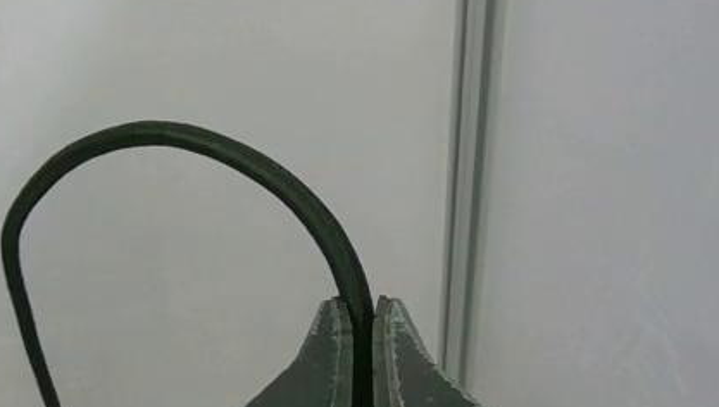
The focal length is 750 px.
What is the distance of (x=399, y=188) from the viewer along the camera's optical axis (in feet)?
2.21

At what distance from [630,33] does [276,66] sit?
0.881 feet

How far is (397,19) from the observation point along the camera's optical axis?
23.70 inches

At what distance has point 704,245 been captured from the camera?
404 mm

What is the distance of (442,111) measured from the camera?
0.66m

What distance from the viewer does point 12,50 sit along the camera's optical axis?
510 mm

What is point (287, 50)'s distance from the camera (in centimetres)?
58.1

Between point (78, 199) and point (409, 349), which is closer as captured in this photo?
point (409, 349)

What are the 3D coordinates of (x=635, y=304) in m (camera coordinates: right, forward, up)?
(0.177, 0.471, -0.065)

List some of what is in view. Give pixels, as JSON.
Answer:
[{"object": "thin black cable", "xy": [166, 133]}]

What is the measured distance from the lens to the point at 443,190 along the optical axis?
69.6 cm

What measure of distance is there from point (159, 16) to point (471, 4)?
0.791 feet

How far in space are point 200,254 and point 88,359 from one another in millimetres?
133

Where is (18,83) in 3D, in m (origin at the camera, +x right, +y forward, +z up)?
(-0.235, 0.520, 0.083)

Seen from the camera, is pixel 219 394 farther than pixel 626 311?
Yes

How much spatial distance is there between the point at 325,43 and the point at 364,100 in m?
0.06

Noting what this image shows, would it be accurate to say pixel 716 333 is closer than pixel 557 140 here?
Yes

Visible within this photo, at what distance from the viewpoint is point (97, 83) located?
1.766 ft
